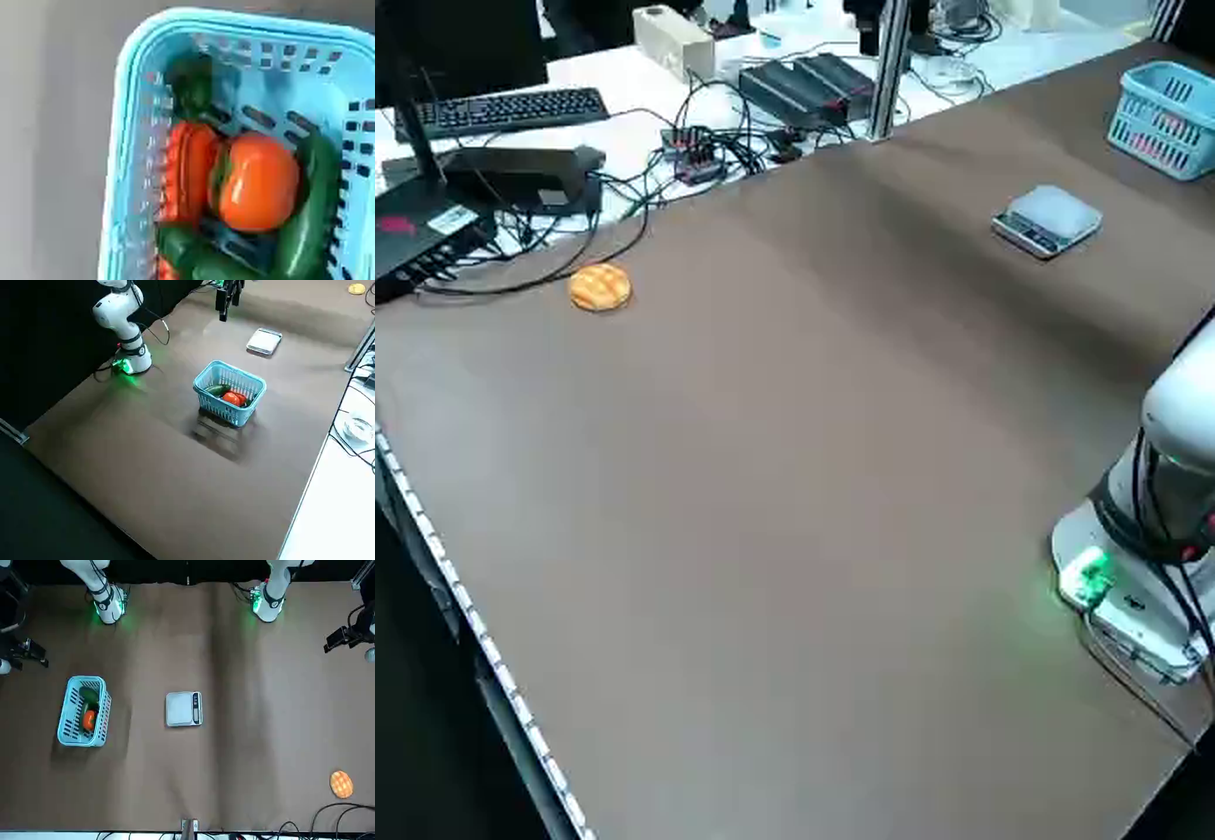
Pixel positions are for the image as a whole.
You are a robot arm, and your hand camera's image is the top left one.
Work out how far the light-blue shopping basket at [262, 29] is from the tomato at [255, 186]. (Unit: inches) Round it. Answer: 5 in.
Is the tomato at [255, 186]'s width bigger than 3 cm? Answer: Yes.
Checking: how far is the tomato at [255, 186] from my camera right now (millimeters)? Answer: 513 mm.
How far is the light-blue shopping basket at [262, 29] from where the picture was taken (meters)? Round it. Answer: 0.43 m.
